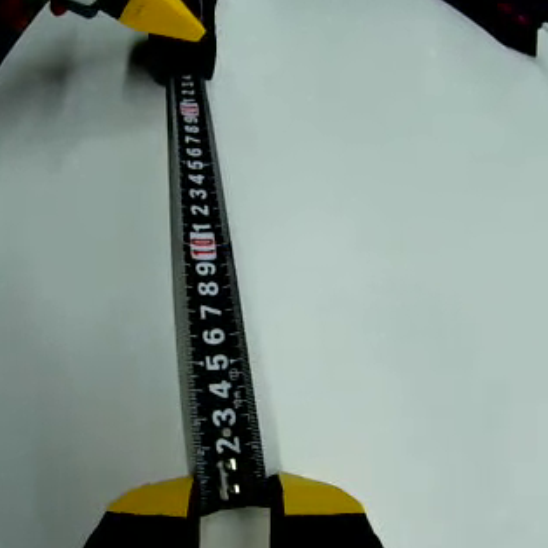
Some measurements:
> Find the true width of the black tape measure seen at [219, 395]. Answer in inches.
0.9 in
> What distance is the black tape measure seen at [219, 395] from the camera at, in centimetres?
11.9 cm
